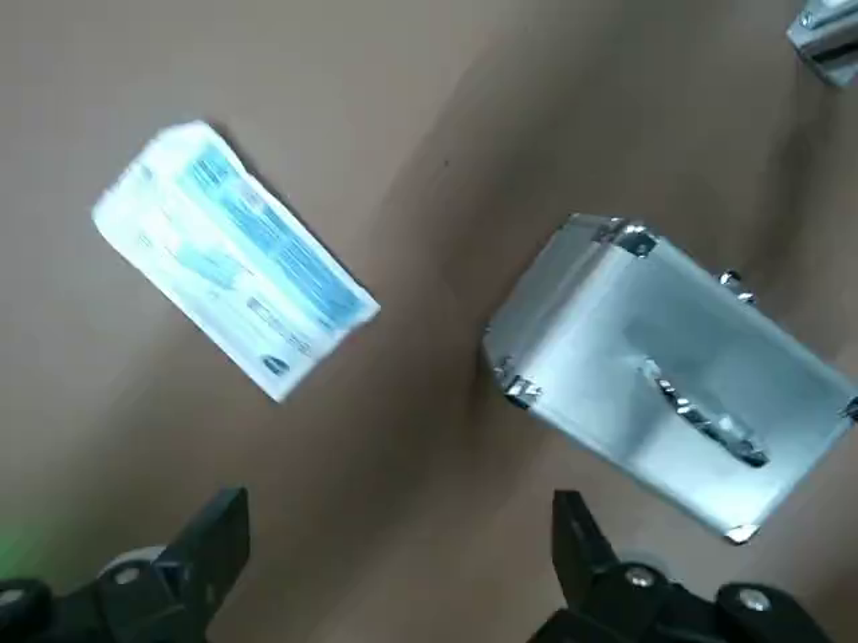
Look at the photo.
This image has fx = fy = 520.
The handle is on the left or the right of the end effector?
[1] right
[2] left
[1] right
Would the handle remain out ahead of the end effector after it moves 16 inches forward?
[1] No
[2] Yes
[1] No
